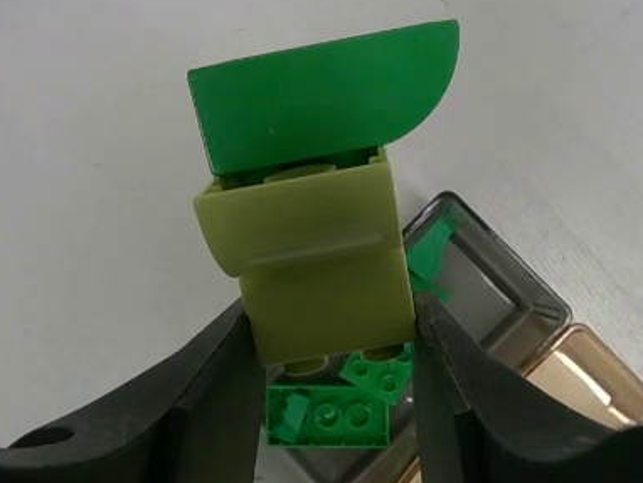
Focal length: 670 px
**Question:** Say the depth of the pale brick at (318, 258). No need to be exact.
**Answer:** The pale brick at (318, 258) sits about 12cm away.

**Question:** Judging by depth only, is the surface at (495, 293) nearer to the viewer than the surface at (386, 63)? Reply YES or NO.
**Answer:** NO

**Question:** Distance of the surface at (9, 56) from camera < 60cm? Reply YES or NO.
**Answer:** YES

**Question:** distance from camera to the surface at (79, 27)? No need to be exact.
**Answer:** Depth: 39cm.

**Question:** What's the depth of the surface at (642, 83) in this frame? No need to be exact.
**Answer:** Around 34cm.

